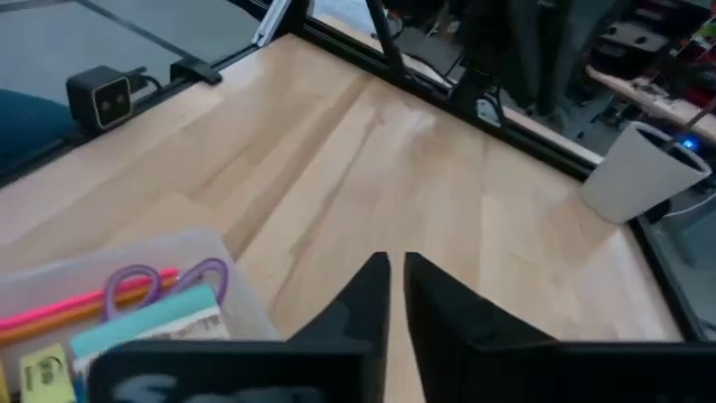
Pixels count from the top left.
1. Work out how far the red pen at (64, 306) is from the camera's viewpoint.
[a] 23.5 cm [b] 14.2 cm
a
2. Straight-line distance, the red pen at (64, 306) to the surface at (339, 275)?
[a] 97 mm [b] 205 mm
b
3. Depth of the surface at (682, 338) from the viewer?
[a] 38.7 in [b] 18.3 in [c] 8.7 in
b
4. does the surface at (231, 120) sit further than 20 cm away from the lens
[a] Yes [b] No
a
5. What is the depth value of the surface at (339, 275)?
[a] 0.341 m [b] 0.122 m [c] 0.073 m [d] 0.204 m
a
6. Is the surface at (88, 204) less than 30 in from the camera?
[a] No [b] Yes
b
